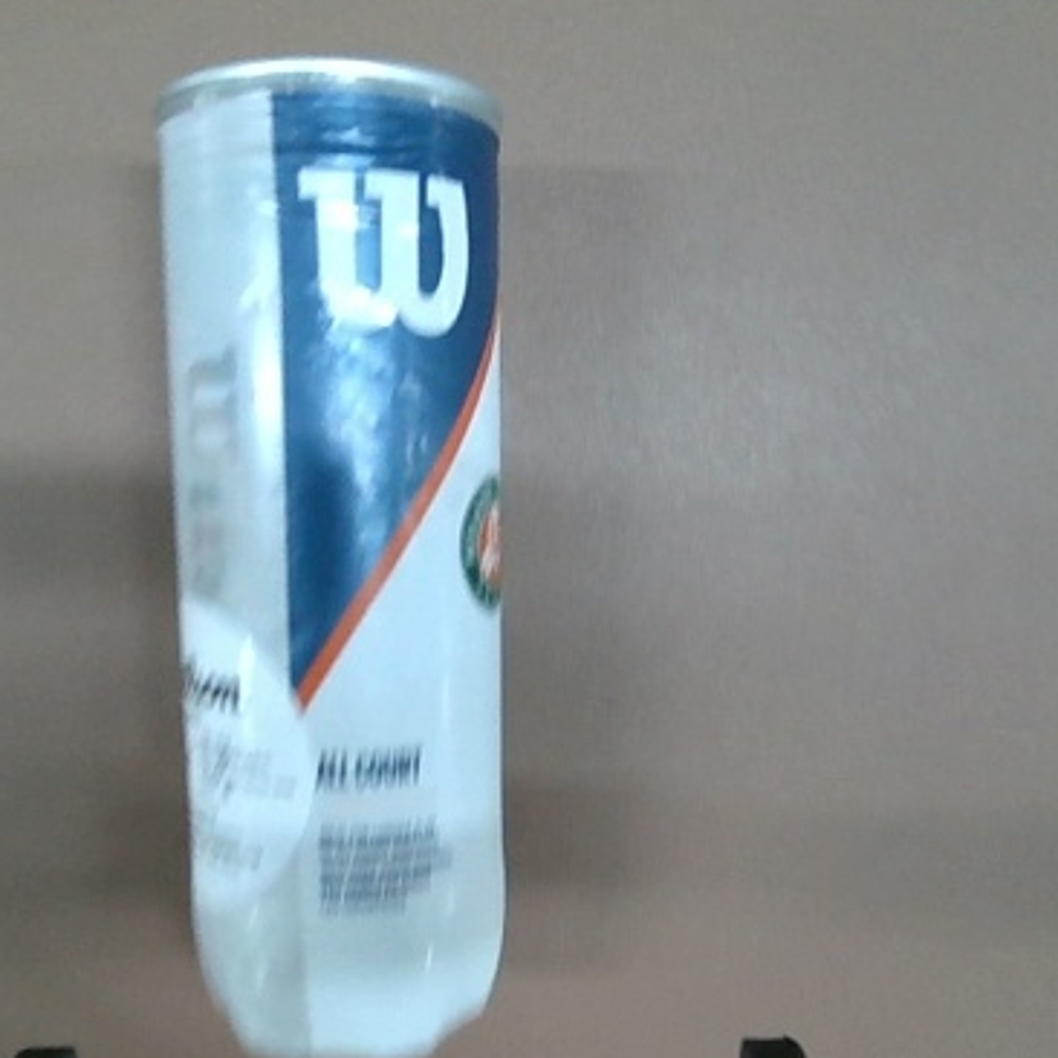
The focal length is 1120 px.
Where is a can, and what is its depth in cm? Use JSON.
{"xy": [342, 565], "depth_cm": 21.6}
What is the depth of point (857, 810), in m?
0.31
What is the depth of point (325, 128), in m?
0.20
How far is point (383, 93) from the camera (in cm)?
20.2
